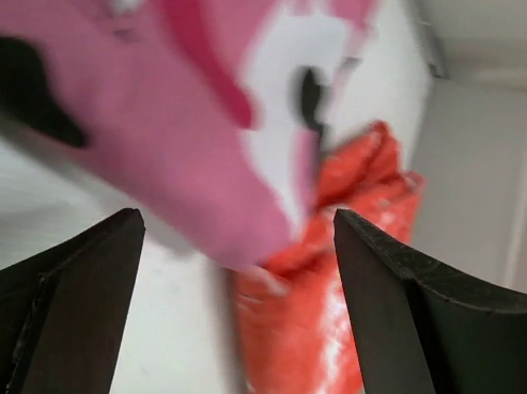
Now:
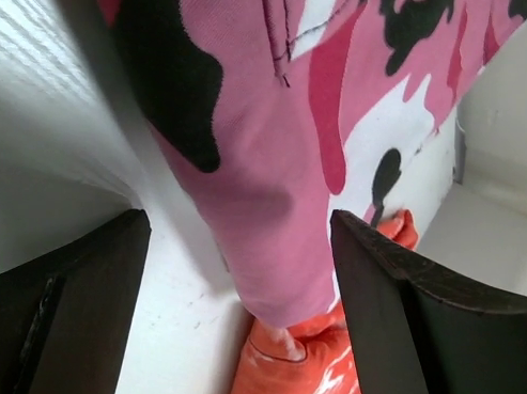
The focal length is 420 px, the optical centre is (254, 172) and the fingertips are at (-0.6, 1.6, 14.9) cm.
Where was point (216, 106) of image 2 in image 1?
[52, 85]
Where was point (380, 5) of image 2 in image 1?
out of view
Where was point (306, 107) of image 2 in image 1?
[172, 54]
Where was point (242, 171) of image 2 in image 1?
[120, 137]
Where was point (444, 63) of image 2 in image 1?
out of view
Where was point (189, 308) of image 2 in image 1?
[159, 275]
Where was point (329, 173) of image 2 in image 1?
[236, 111]
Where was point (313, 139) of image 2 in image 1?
[198, 82]
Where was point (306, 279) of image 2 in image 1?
[246, 217]
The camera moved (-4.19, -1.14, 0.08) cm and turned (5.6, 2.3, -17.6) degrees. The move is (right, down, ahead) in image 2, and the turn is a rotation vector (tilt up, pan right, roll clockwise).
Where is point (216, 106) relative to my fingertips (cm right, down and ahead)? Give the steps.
Same point in image 1: (52, 85)
Lens distortion: small
With the camera's turn undone = (52, 85) rotated by (-5.6, -2.3, 17.6) degrees = (66, 66)
Disparity in x = 66 − 216 = -150 px
Pixels from centre = 66 − 254 = -188 px
Depth = (focal length × move right − pixels from centre × move ahead) / disparity = (420 × (-4.19) − (-188) × 0.08) / (-150) = (-1759.8 − (-15.04)) / (-150) = -1744.76 / (-150) = 11.6 cm
Right of the camera = (x − centre x) × depth / focal length = (216 − 254) × 11.6 / 420 = -1.0 cm
Down from the camera = (y − centre y) × depth / focal length = (106 − 172) × 11.6 / 420 = -1.8 cm
Offset = (right, down, depth) − fingertips = (-1.0, -1.8, 11.6) − (-0.6, 1.6, 14.9) = (-0.4, -3.4, -3.3) cm
Is that point where the fingertips would close? no
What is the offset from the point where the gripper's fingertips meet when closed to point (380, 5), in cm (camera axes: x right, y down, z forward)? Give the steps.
Same point in image 1: out of view, so can't triangulate
Depth by eye ≈ 15.9 cm
Right of the camera = (x − centre x) × depth / focal length = (380 − 254) × 15.9 / 420 = 4.8 cm
Down from the camera = (y − centre y) × depth / focal length = (5 − 172) × 15.9 / 420 = -6.3 cm
Offset = (right, down, depth) − fingertips = (4.8, -6.3, 15.9) − (-0.6, 1.6, 14.9) = (5.4, -7.9, 1.0) cm
Is that point where the fingertips would close? no
